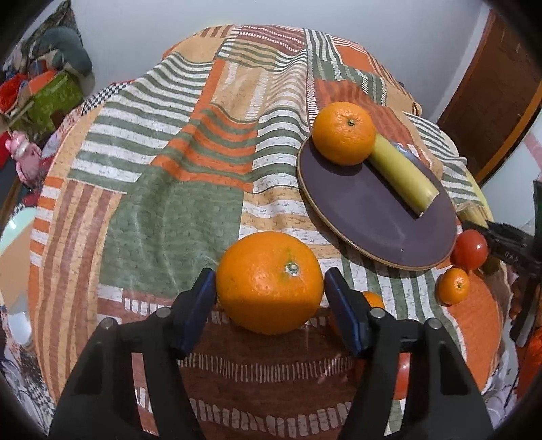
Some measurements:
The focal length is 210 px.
- Measure the straight-line distance from the striped orange-and-green patchwork cover at <176, 189> to the round dark purple plate at <376, 216>.
- 180 millimeters.
- What is the distance between the camera and the round dark purple plate at <376, 216>?
- 177 millimeters.
- Verify: the striped orange-and-green patchwork cover at <176, 189> has smaller depth from the camera than the large round orange at <269, 282>. Write 1 for yes and 0 for no.
- 0
- Give the 3D distance separating point <156, 294> and point <163, 185>.
- 87 millimeters.
